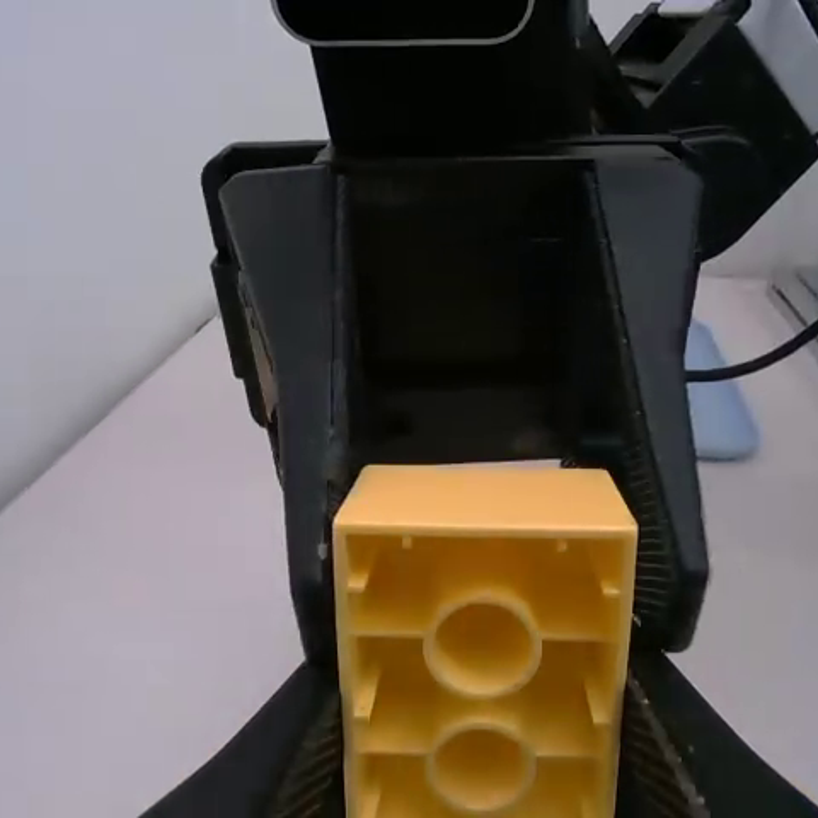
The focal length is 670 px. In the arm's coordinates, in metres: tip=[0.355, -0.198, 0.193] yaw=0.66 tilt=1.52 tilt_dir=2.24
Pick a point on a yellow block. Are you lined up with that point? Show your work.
Yellow block: pixel (486, 656)
Spot straight below the gripper: (481, 656)
Offset right in the picture ≈ 0.002 m
Offset up in the picture ≈ -0.013 m
Picture right, in the arm's axes = (cos(yaw), sin(yaw)) = (cos(0.66), sin(0.66)) = (0.790, 0.613)
Picture up, in the arm's axes = (-sin(yaw), cos(yaw)) = (-0.613, 0.790)
Move = offset right · picture right + offset up · picture up = 0.002 · (0.790, 0.613) + (-0.013) · (-0.613, 0.790) = (0.010, -0.009) m
New position = tip + move = (0.355, -0.198) + (0.010, -0.009) = (0.365, -0.207) m
Distance to move = √(0.010² + (-0.009)²) = 0.013 m
Lined up (within 0.02 m)? 0.013 < 0.02, so yes
